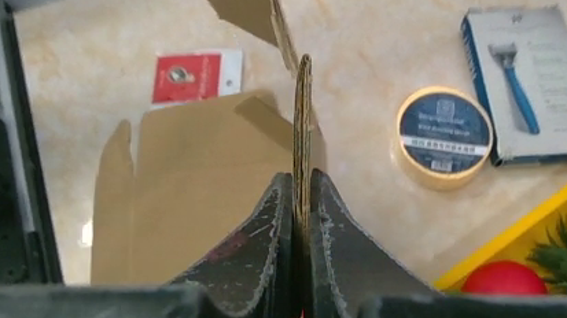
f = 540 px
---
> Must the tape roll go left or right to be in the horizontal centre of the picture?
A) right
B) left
B)
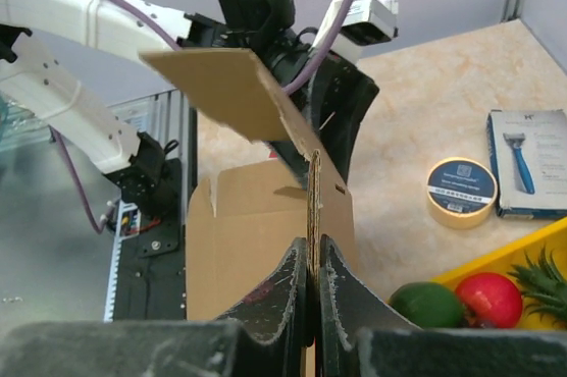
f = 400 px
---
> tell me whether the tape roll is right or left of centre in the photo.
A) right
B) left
A)
